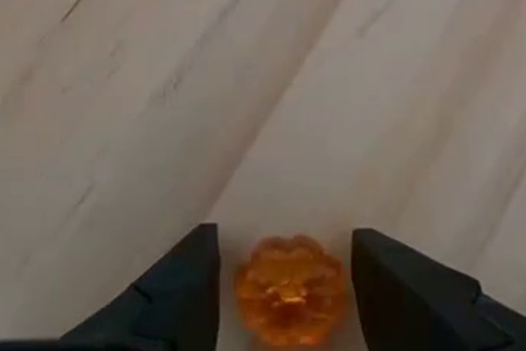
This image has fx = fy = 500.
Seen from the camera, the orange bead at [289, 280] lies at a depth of 9.2 cm.
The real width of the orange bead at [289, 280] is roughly 2.1 cm.
